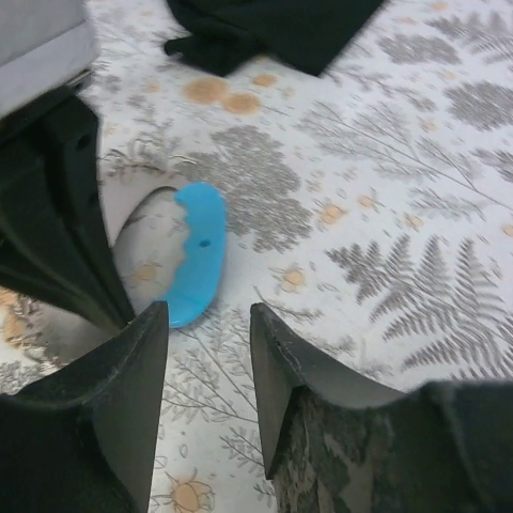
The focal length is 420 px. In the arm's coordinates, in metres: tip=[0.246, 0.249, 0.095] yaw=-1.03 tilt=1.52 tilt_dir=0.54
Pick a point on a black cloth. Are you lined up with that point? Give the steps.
Black cloth: pixel (307, 32)
Going straight down, the gripper lands at: (228, 396)
Gap right in the image ≈ 0.084 m
Gap up in the image ≈ 0.330 m
Image right, in the arm's axes = (cos(yaw), sin(yaw)) = (cos(-1.03), sin(-1.03)) = (0.515, -0.857)
Image up, in the arm's axes = (-sin(yaw), cos(yaw)) = (0.857, 0.515)
Move = gap right × image right + gap up × image up = 0.084 × (0.515, -0.857) + 0.330 × (0.857, 0.515) = (0.326, 0.098) m
New position = tip + move = (0.246, 0.249) + (0.326, 0.098) = (0.572, 0.347) m
Length of the move = √(0.326² + 0.098²) = 0.340 m
Lined up (within 0.02 m)? 0.340 ≥ 0.02, so no
